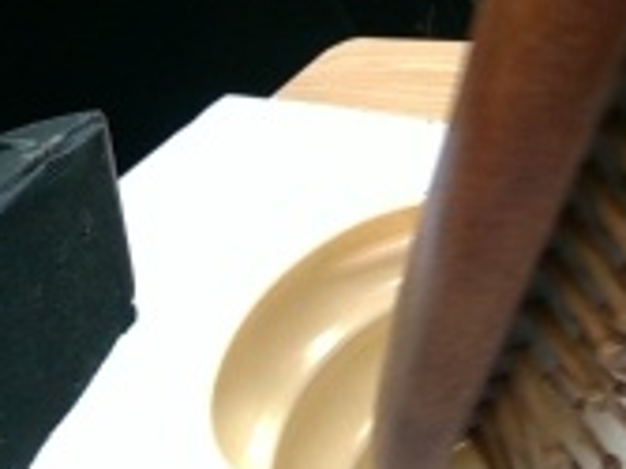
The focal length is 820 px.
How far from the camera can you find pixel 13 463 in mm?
79

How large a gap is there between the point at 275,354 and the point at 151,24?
3.647ft

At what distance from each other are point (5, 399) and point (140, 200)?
0.444 metres

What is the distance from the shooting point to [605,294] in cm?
7.4

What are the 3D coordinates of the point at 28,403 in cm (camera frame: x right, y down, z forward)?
(-2.5, 1.5, 8.1)

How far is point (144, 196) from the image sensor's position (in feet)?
1.686

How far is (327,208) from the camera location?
41.0 cm

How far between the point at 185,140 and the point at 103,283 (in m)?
0.470

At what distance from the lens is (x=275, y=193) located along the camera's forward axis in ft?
1.458

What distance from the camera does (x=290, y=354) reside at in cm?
19.8

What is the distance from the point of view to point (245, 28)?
1.306 meters

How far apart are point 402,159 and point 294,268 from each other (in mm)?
220

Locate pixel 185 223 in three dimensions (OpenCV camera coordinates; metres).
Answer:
(-0.067, -0.007, 0.466)

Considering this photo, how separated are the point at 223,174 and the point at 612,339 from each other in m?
0.425

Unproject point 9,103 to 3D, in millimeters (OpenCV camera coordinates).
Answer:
(-401, -180, 1179)

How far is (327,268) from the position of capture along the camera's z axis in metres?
0.203

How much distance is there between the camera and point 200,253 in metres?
0.432
